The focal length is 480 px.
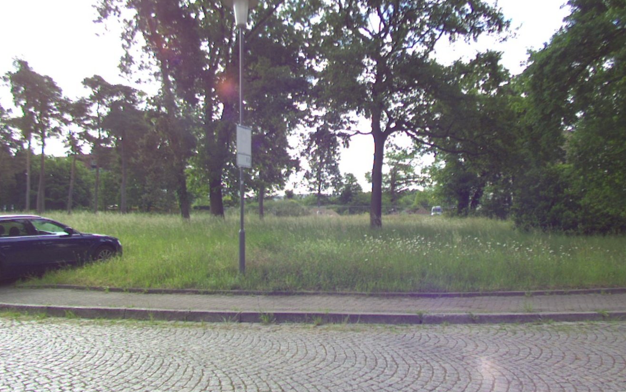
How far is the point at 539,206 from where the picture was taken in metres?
23.0

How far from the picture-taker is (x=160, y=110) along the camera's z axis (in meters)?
28.8

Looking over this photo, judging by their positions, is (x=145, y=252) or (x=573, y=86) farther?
(x=573, y=86)

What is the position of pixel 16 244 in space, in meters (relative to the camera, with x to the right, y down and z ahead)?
(-6.17, 0.98, 9.90)

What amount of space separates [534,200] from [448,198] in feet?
78.6

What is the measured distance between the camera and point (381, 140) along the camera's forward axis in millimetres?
24665

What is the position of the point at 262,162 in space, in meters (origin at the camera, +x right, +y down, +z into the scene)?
(-4.29, -2.85, 40.96)

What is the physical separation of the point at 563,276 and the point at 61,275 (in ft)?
31.9

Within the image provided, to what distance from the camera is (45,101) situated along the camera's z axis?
59198mm

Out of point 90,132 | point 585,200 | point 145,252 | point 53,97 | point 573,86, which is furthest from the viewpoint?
point 90,132

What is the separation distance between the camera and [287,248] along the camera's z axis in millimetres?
10111

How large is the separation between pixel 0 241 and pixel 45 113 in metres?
60.1

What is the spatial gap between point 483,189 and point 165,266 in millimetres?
43643

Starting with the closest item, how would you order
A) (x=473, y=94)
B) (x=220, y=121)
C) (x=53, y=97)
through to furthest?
(x=473, y=94) < (x=220, y=121) < (x=53, y=97)

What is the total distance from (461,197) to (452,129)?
2560 cm

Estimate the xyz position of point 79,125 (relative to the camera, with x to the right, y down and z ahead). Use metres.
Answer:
(-33.64, -9.85, 68.63)

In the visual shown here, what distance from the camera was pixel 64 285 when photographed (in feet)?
29.9

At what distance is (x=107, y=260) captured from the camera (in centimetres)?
1030

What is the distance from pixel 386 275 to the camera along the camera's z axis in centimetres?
866

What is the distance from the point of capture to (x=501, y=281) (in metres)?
8.56

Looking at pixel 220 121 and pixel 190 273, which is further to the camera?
pixel 220 121

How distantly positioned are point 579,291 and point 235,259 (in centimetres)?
642

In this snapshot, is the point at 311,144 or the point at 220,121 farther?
the point at 220,121
